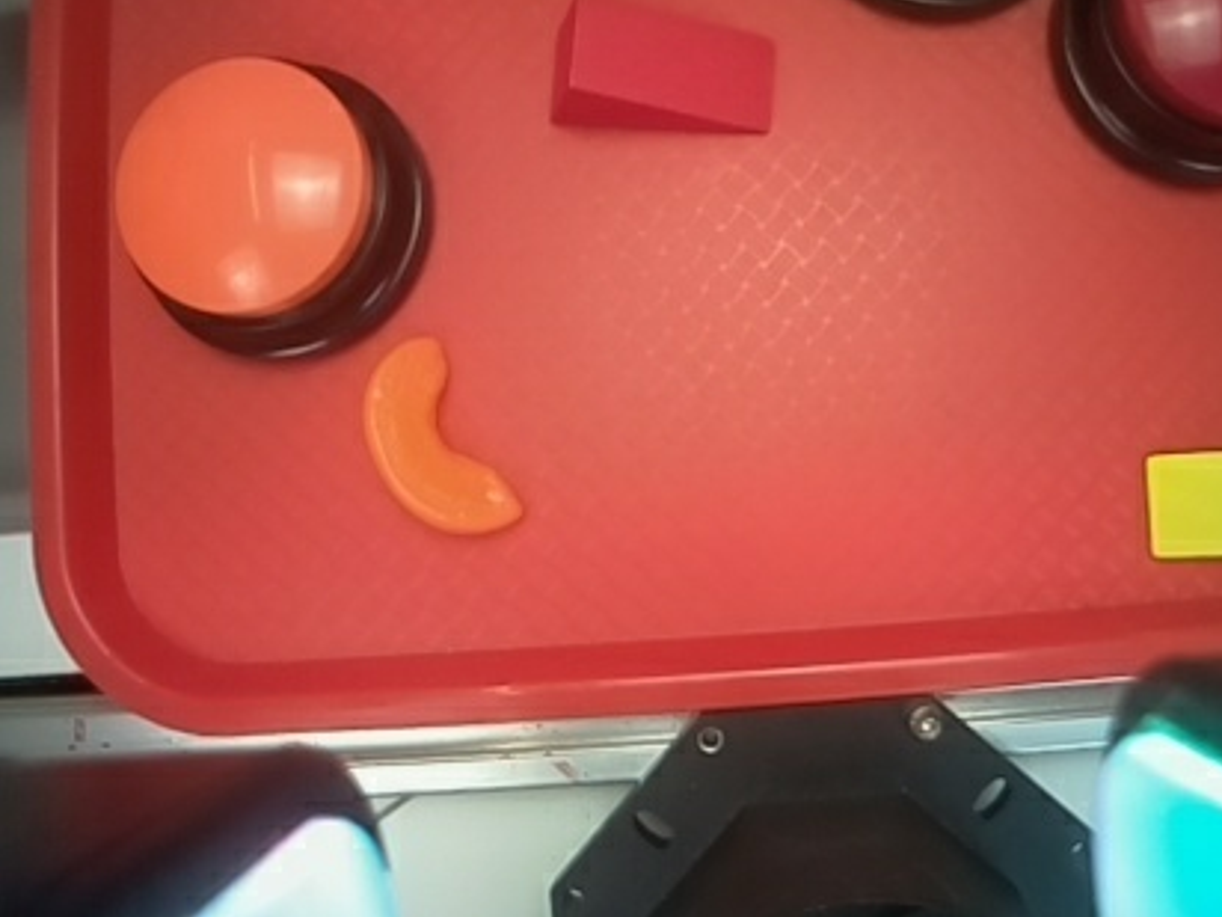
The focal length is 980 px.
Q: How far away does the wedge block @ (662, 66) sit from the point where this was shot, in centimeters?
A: I'd say 27.2 centimeters.
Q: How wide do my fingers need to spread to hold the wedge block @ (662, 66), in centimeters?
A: Close to 3.4 centimeters.
